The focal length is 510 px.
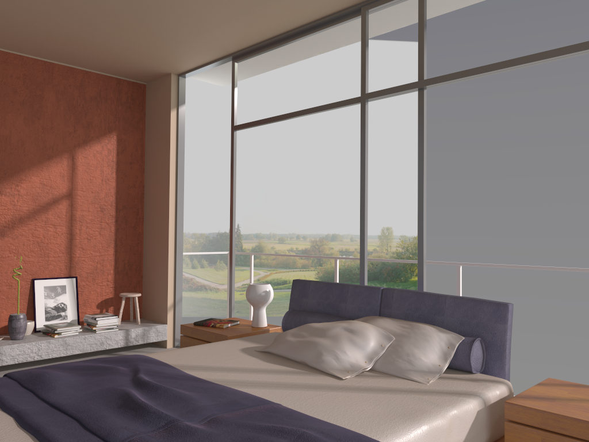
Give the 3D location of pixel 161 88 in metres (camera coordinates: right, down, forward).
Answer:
(-1.58, -1.57, 6.04)

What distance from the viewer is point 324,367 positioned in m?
2.71

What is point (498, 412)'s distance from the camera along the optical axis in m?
2.45

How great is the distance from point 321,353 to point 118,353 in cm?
352

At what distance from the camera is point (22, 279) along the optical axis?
5.27 m

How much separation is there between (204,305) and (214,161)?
6.41m

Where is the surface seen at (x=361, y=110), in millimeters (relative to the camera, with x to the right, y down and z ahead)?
(532, -874, 4049)

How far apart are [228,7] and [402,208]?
2013 cm

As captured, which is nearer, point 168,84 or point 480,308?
point 480,308

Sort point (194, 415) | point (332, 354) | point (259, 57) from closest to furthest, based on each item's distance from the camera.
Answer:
point (194, 415), point (332, 354), point (259, 57)

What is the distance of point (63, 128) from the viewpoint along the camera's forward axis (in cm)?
559

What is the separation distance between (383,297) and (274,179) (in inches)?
780

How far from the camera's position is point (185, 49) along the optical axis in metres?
5.13

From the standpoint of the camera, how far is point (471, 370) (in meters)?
2.70

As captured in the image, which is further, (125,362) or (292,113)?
(292,113)

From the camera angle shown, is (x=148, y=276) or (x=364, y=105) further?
(x=148, y=276)

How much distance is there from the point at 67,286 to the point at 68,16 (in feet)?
9.15

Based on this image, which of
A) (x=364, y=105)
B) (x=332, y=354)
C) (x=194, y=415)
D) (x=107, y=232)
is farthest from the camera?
(x=107, y=232)

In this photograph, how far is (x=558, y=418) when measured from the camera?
83.6 inches

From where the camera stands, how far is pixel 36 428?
1.86m

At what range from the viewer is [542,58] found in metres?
3.09

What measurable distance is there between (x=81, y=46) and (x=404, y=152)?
19.9m

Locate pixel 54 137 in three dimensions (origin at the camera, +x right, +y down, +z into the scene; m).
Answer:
(-2.60, -0.90, 5.52)
